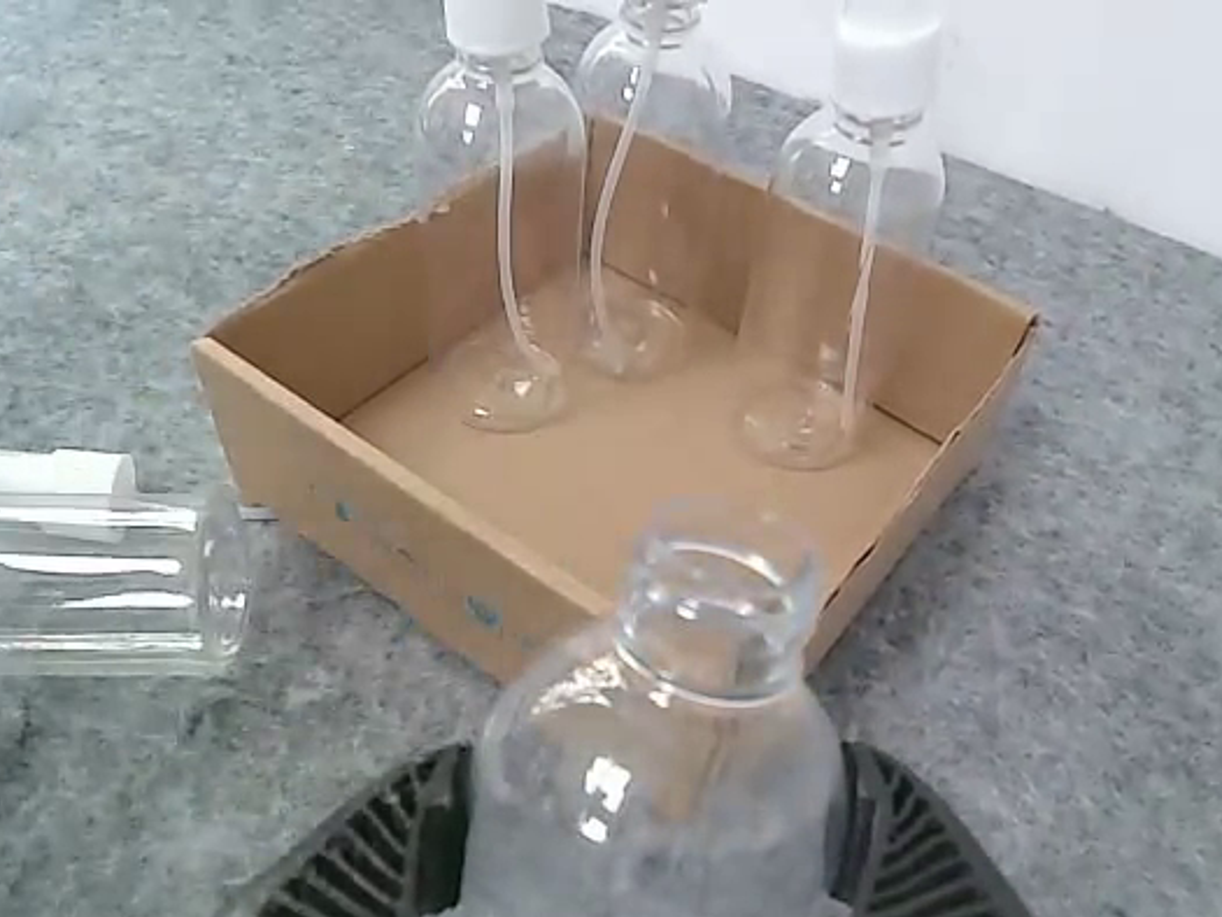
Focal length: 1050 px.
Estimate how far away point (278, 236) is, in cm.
36.3
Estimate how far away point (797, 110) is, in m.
0.45
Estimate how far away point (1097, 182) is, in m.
0.41
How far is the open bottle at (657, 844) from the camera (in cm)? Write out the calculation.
Actual size ≈ 4.1 cm
Edges: (474, 807), (823, 879)
Apparent size = √((823 - 474)² + (879 - 807)²) = 356 px
Distance from the camera = focal length · actual size / apparent size = 1050 · 4.1 / 356 = 12.1 cm
